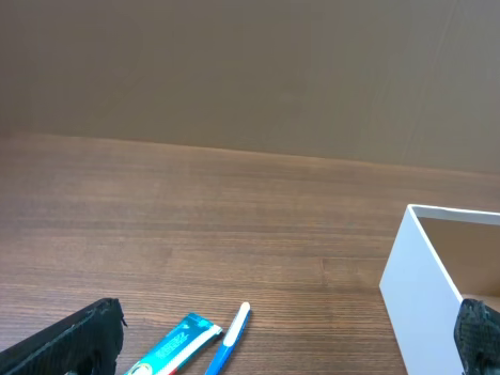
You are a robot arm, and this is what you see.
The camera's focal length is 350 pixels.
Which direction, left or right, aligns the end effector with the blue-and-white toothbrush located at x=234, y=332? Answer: left
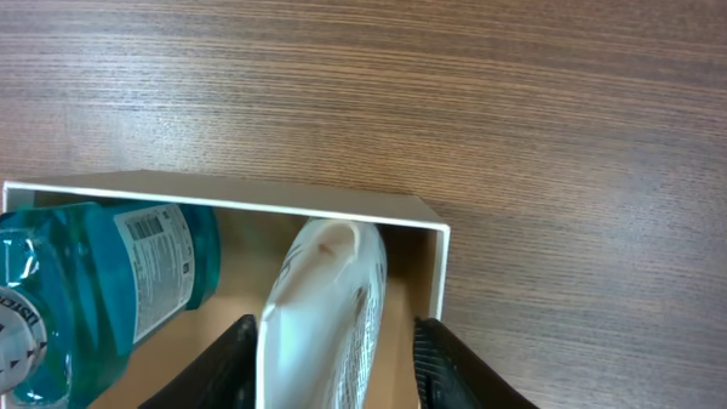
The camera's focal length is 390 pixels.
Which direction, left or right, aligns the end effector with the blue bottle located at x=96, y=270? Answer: left
